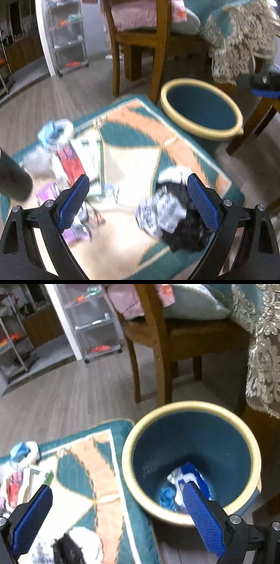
**How far away does the blue-white wad located at (24, 451) sit from the point where this was shot? Answer in a sentence.**
It's 35.7 centimeters away.

**Distance of the patterned mat located at (90, 466) from the lens? Answer in a sentence.**
Its depth is about 33.4 centimeters.

**Estimate how far the patterned mat located at (90, 466) lies from the blue-white wad located at (24, 451) in the physical scene. Answer in a sentence.**
It's about 19.4 centimeters.

**Checking: how far is point (204, 393) from my camera right now? Tell me briefly.**
Estimated at 81.5 centimeters.

**Give me the depth of point (255, 503). Tell me briefly.**
Somewhere near 40.4 centimeters.

**Need the closer of point (11, 326) and point (91, 331) to the camera. Answer in a sentence.**
Point (91, 331) is the nearer one.

**Tell me the distance between the camera and point (39, 319). Tell me briefly.**
About 239.1 centimeters.

